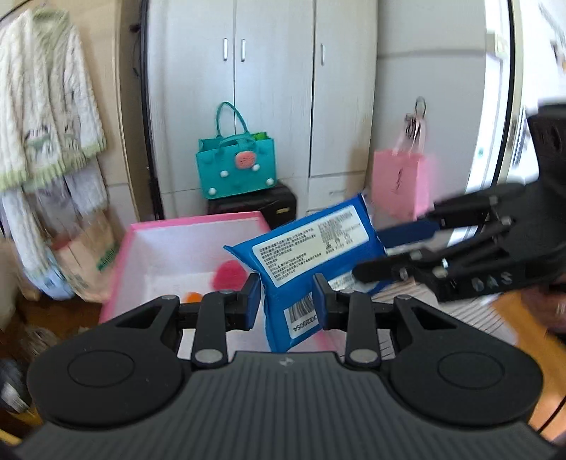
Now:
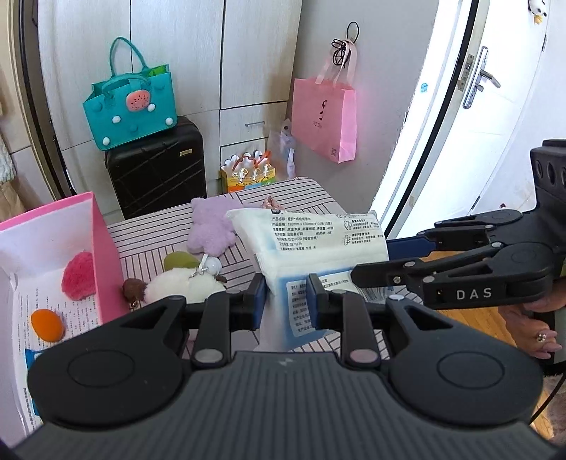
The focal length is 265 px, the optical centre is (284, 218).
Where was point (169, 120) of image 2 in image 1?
[270, 181]
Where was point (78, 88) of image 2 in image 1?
[184, 141]
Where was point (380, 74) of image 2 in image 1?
[445, 144]
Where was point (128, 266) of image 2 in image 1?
hidden
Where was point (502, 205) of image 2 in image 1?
hidden
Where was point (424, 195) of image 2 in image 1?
hidden
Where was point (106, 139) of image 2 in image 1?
[213, 189]
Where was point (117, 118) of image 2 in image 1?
[225, 172]
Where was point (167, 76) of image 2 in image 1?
[270, 141]
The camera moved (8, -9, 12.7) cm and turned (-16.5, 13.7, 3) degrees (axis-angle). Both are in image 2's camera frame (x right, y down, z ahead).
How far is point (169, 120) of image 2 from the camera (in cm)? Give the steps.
Same point in image 1: (270, 181)
Lens distortion: too large to triangulate
Depth by eye ≈ 79.8 cm
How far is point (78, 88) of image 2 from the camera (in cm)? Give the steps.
Same point in image 1: (184, 141)
Lens distortion: too large to triangulate
Depth by eye ≈ 64.1 cm
